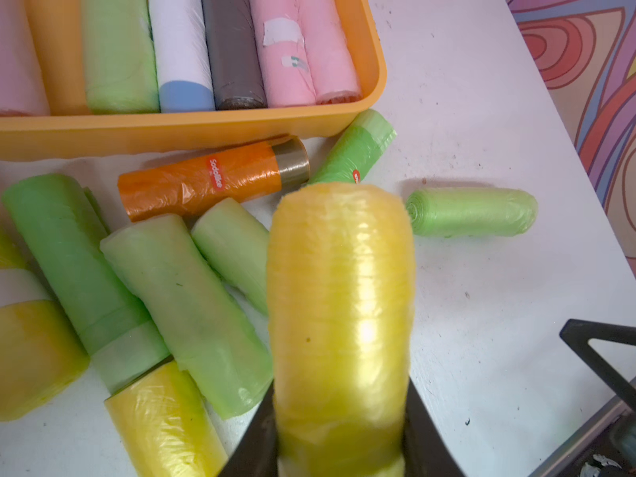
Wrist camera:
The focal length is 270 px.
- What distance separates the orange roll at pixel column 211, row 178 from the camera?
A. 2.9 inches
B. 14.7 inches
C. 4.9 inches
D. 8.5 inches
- D
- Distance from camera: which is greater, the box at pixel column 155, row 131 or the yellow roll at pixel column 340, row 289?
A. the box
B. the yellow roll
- A
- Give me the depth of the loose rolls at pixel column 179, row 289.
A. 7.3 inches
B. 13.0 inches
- A
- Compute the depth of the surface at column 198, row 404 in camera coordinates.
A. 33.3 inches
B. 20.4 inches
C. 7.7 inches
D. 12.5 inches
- C
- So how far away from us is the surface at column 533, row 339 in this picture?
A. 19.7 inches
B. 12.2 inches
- B
